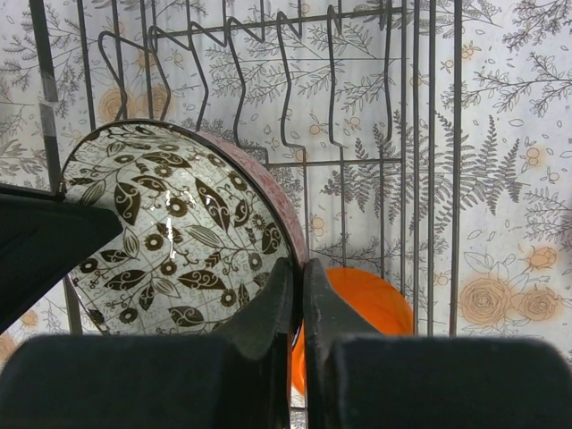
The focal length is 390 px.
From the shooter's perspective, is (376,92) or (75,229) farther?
(376,92)

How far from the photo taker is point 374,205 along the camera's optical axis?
0.32 meters

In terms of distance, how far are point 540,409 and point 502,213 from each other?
0.31 meters

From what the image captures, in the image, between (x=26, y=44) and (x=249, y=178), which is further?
(x=26, y=44)

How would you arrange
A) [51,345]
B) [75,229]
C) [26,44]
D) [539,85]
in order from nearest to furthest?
[51,345], [75,229], [539,85], [26,44]

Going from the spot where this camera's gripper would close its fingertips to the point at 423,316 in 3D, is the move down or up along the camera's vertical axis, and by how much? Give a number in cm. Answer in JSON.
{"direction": "down", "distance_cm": 6.8}

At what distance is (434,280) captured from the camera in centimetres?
32.1

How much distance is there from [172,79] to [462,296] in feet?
1.03

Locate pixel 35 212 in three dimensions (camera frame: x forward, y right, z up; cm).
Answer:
(15.5, -9.8, 0.1)

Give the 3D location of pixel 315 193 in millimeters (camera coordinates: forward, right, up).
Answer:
(334, 26, 18)

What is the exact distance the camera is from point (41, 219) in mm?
157

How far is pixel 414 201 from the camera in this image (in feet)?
1.03

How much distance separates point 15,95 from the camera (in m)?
0.39

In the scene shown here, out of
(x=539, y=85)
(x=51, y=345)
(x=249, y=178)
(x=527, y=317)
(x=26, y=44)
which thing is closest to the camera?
(x=51, y=345)

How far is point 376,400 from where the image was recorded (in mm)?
30

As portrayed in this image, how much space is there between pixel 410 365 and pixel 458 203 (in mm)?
306

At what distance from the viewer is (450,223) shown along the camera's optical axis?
31.2 cm

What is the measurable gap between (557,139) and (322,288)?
276 millimetres

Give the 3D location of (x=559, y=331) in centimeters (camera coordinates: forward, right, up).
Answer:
(30.4, 22.4, -9.6)

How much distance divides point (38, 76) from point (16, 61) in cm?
2.8

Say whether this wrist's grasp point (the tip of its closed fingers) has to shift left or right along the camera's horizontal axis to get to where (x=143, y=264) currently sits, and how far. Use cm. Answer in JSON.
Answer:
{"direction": "left", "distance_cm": 7.7}

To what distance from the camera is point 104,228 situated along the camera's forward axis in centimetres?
18.0

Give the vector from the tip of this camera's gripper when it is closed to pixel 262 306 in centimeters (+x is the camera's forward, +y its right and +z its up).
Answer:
(-5.4, -1.1, -0.2)

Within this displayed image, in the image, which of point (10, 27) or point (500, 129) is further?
point (10, 27)

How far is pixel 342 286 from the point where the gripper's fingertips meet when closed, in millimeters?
150

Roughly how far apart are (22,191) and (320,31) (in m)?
0.25

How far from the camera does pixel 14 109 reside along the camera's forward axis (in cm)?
39.0
